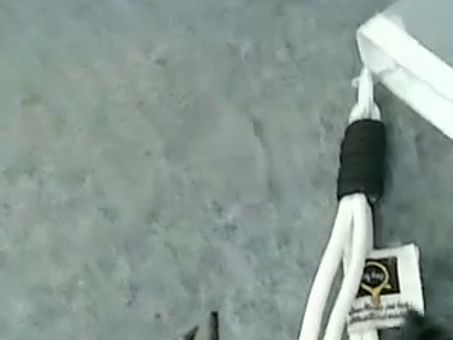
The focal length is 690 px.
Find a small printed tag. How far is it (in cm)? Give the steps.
Pixel: (389, 293)
Opposite edges: (379, 250), (387, 327)
Size in pixels = √((387 - 379)² + (327 - 250)²) = 77 px
Actual size ≈ 2.7 cm
Depth = focal length × actual size / size in pixels = 690 × 2.7 / 77 = 24.2 cm
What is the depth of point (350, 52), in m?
0.268
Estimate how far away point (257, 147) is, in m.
0.266
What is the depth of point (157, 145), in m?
0.276
